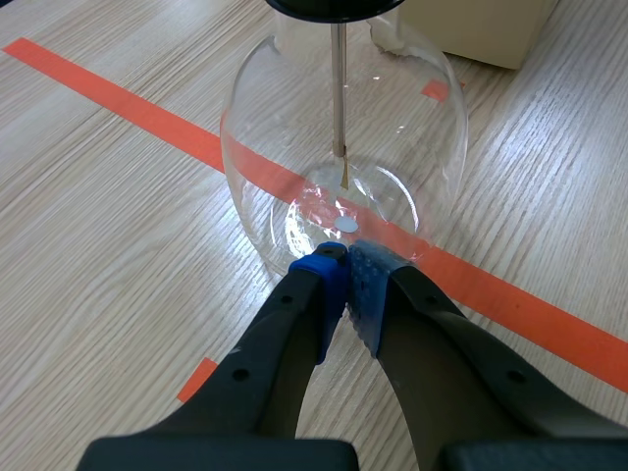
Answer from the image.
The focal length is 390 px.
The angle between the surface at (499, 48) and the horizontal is 88 degrees.
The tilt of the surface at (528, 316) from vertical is 90 degrees.
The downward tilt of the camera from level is 59 degrees.
